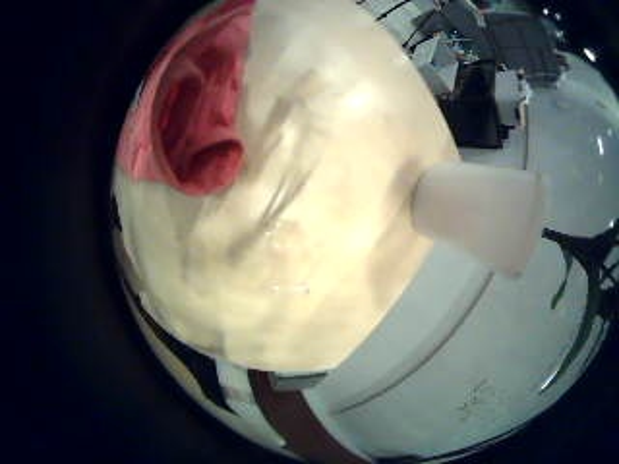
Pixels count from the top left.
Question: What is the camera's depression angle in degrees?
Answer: 63

